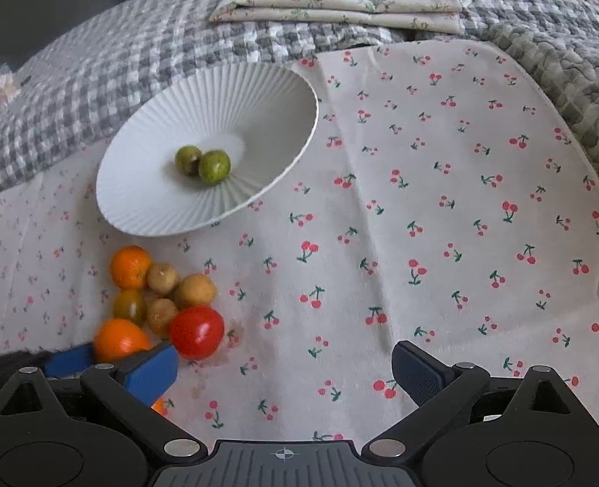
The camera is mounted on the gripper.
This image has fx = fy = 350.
From the viewpoint of this photo, pixel (194,127) is 33.6 cm away.
From the viewpoint of this photo, pixel (207,19) is 38.8 cm away.
From the viewpoint of this photo, pixel (366,29) is 33.0 cm away.
From the viewpoint of this photo, pixel (551,315) is 18.1 cm away.
